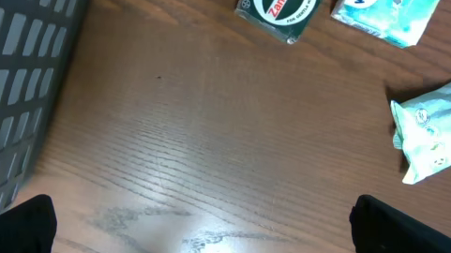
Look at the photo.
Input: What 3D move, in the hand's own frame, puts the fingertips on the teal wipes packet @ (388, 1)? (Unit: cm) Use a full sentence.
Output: The TCP reaches the teal wipes packet @ (388, 1) after a tool-frame translation of 16.1 cm to the right, 4.0 cm up and 20.1 cm forward.
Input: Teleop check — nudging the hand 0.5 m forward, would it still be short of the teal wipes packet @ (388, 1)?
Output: Nope.
